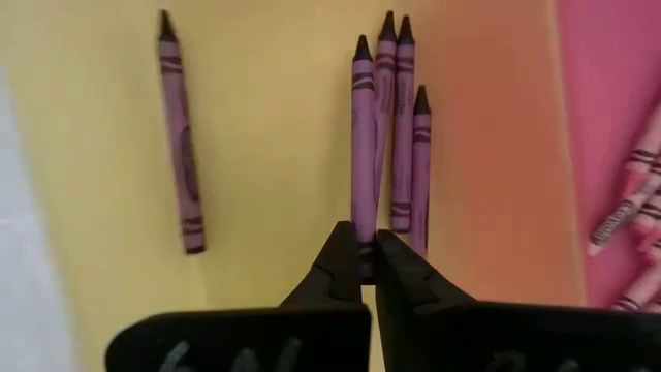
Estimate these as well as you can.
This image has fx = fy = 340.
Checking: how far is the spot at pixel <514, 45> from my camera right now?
Somewhere near 16.3 centimetres.
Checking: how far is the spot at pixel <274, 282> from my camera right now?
Somewhere near 15.2 centimetres.
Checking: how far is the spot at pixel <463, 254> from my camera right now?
Somewhere near 16.0 centimetres.
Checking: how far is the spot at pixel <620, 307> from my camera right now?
Somewhere near 16.8 centimetres.
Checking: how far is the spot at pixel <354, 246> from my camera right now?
Somewhere near 8.8 centimetres.
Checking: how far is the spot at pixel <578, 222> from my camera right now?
Somewhere near 16.6 centimetres.
